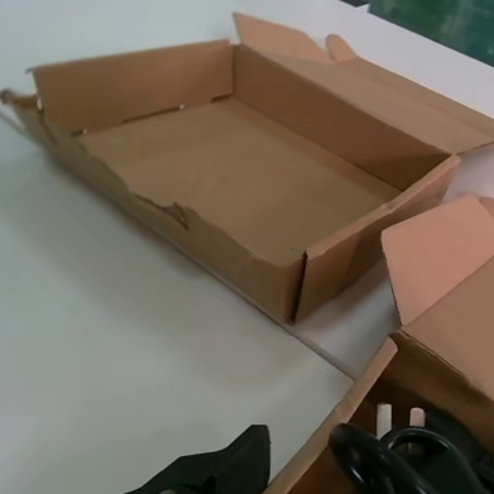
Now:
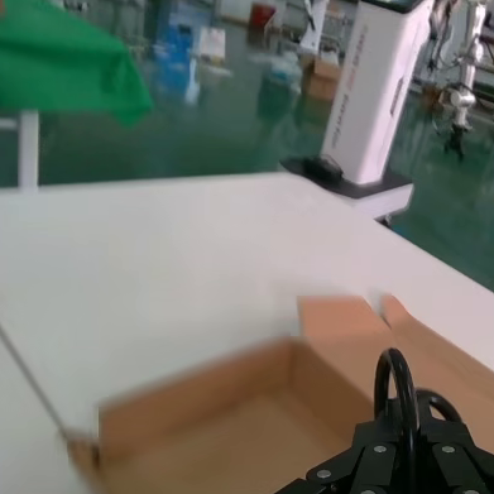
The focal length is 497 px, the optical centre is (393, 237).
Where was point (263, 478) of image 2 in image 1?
[216, 150]
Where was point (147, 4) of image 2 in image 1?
out of view
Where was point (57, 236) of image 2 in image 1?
out of view
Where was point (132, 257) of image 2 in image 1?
[53, 8]
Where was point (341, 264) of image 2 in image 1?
[284, 21]
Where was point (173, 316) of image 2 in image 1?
[109, 50]
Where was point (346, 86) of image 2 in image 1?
out of view
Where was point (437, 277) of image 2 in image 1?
[386, 33]
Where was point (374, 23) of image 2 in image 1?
out of view
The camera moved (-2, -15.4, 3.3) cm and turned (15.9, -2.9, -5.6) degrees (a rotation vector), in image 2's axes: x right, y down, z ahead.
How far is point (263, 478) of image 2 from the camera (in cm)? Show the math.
In image 1: (216, 150)
Lens distortion: small
Without the rotation = (216, 150) rotated by (-15.9, 2.9, 5.6) degrees = (249, 274)
Parallax in y = 274 - 478 = -204 px
Pixels from centre = 274 - 237 = 37 px
Depth = (focal length * move down - pixels from centre * move ahead) / parallax = (497 * (-15.4) - 37 * 3.3) / (-204) = (-7653.8 - 122.1) / (-204) = -7775.9 / (-204) = 38.1 cm
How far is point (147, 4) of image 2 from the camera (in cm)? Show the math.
In image 1: out of view, so can't triangulate
Depth by eye ≈ 606.8 cm
